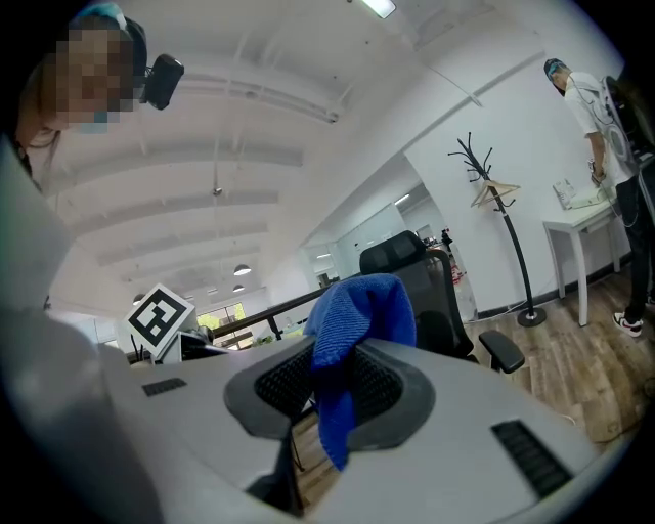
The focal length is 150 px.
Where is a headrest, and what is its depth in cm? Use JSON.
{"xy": [403, 250], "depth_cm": 77.7}
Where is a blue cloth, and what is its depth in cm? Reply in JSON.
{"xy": [351, 320], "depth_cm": 9.5}
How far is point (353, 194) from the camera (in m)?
2.335
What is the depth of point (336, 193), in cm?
248.2
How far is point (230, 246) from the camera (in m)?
4.586
